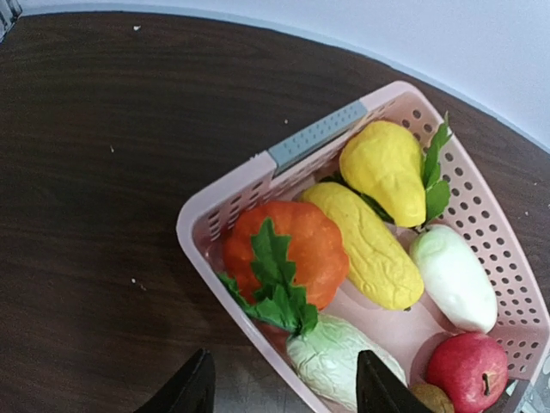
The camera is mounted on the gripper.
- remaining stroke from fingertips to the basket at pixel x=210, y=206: 64 millimeters
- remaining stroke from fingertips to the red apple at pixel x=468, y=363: 52 millimeters
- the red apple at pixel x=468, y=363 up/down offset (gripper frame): down: 95 millimeters
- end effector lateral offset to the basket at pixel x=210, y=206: left: 37 millimeters
